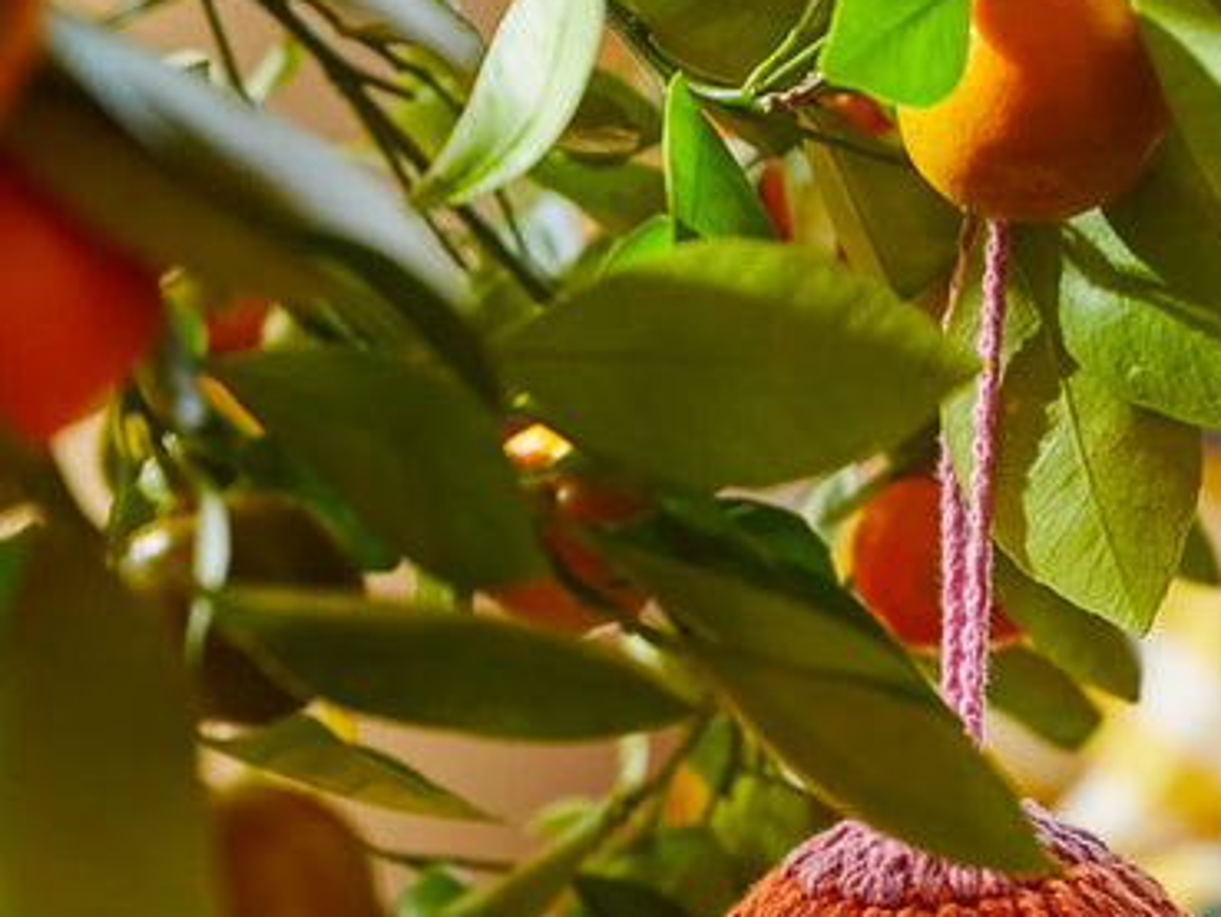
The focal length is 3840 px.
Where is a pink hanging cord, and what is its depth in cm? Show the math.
Pixel: (977, 504)
Opposite edges: (971, 736), (991, 226)
Size in the image = √((991 - 971)² + (736 - 226)²) = 510 px
True size ≈ 8.4 cm
Distance = focal length × true size / size in the image = 3840 × 8.4 / 510 = 63.2 cm
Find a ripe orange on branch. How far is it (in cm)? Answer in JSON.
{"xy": [1043, 97], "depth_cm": 55.6}
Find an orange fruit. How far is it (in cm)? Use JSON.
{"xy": [292, 915], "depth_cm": 51.6}
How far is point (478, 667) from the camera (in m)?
0.486
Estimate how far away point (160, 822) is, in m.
0.445
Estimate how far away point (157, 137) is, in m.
0.459
